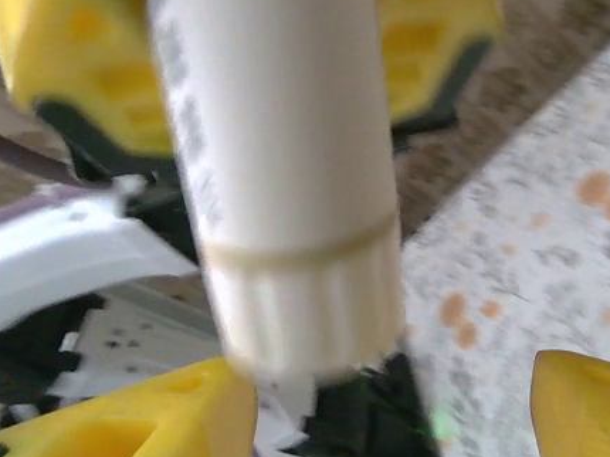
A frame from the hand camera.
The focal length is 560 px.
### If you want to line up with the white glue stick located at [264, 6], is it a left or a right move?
Left.

